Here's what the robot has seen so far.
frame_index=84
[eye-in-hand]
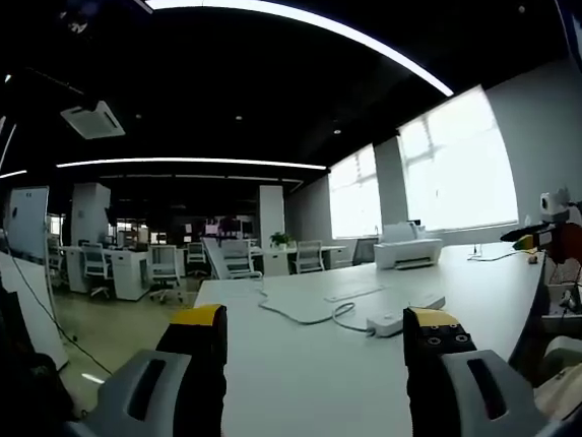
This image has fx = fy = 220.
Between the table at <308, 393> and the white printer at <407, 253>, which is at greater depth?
white printer
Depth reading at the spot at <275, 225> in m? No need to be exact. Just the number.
6.0
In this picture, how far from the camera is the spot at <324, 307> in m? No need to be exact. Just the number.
0.6
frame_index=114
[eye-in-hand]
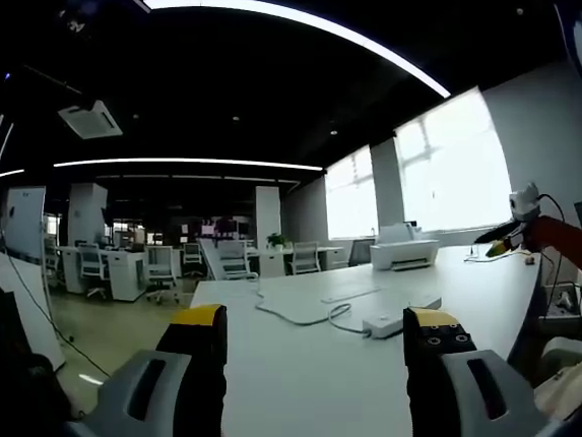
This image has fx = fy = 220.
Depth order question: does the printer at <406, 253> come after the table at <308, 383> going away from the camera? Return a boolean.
True
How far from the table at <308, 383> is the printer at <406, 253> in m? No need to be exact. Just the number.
1.1
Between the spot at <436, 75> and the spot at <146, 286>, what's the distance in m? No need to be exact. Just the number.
5.7
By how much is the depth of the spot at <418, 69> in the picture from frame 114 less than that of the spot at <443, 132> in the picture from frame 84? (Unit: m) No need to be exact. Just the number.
0.8
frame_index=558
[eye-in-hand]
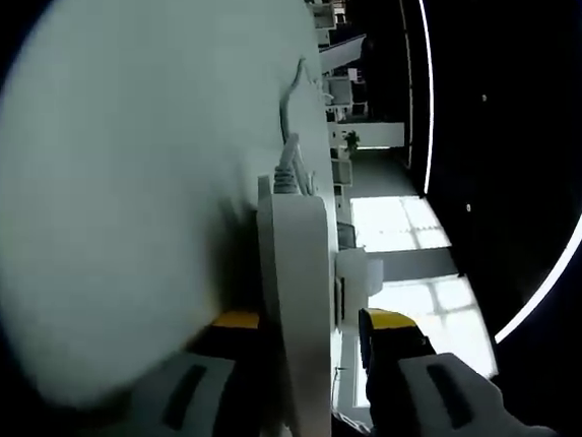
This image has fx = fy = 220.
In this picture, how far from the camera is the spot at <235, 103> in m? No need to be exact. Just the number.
0.1
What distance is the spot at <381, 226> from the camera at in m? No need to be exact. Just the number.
3.7
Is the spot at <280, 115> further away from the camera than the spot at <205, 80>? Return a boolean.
True
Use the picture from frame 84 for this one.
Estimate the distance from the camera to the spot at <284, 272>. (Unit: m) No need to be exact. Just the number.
3.3
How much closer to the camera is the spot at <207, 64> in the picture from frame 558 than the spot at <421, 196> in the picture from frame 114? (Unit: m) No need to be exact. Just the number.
2.7
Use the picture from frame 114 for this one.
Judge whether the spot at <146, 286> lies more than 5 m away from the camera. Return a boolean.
False
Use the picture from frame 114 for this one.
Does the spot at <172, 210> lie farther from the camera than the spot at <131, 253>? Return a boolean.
True
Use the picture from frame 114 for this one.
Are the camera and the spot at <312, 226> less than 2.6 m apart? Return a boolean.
False
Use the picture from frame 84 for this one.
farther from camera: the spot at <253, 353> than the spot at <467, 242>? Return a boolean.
False
